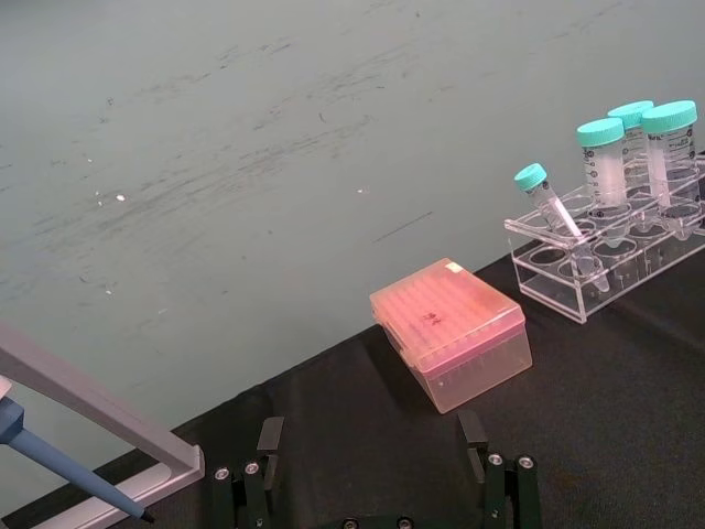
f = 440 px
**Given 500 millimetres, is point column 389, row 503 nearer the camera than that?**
yes

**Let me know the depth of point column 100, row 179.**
587 millimetres

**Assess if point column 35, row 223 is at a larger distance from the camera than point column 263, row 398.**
yes

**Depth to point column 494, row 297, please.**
321 millimetres

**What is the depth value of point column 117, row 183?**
595 millimetres

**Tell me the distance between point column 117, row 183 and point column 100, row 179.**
21 millimetres

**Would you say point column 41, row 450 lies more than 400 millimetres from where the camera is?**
no

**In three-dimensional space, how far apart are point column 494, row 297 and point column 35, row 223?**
597 millimetres

